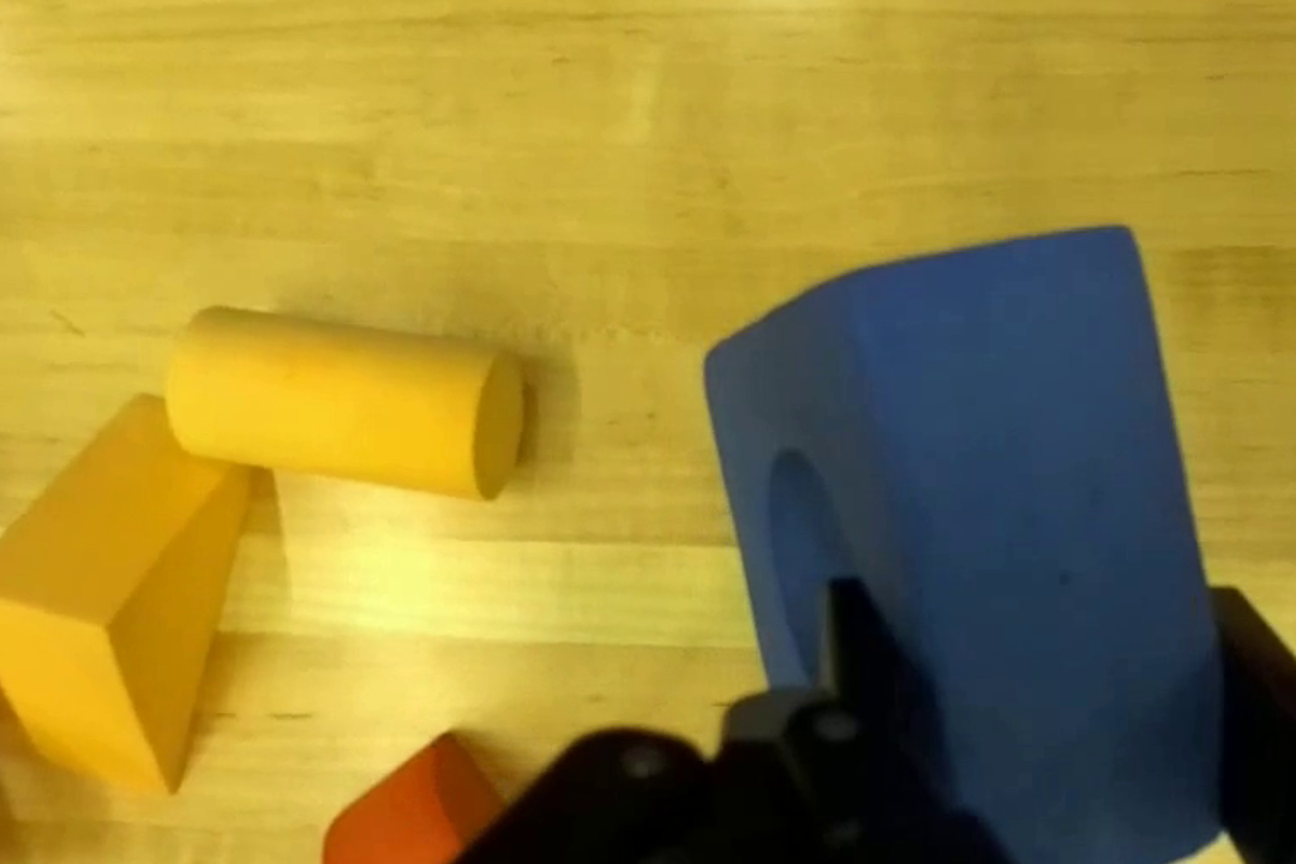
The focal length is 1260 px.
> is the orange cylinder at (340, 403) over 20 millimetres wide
Yes
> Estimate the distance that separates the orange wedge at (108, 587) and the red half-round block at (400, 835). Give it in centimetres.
About 8.8 centimetres
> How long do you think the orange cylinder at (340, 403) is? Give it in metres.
About 0.082 metres
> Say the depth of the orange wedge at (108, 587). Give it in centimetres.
About 29.1 centimetres
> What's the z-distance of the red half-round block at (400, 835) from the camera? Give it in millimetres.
About 301 millimetres
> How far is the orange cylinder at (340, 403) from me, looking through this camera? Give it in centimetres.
About 29.2 centimetres
